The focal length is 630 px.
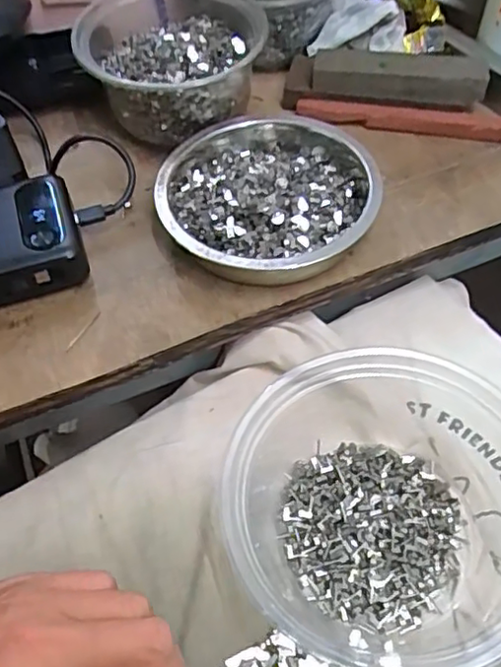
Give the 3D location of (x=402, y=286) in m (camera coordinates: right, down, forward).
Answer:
(0.096, -0.029, 0.394)

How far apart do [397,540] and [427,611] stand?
3.2 cm

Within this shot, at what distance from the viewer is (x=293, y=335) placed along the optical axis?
35.2cm

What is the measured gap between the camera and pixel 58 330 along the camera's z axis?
334mm

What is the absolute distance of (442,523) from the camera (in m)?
0.289

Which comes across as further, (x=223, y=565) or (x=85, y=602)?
(x=223, y=565)

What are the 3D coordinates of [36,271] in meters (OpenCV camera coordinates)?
(-0.113, -0.032, 0.334)

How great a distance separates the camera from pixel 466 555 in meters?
0.284

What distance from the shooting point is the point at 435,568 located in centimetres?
27.9

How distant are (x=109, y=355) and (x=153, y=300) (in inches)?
1.57

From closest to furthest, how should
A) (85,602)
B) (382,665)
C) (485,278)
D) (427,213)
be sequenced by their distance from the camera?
(85,602) → (382,665) → (427,213) → (485,278)

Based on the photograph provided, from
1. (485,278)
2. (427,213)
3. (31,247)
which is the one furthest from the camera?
(485,278)

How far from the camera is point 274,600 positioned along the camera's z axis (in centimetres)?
27.0

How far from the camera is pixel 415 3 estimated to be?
0.419 m

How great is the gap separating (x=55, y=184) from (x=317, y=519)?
0.787ft

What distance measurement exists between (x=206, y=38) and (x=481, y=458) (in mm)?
308

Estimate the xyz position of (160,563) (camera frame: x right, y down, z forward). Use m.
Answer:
(-0.041, 0.105, 0.279)

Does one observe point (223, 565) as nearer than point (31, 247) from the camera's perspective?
Yes

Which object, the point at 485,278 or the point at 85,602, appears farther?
the point at 485,278

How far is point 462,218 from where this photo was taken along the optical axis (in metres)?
0.365

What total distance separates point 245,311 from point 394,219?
110 mm

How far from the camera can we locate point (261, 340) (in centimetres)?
35.3

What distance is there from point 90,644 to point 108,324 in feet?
0.559
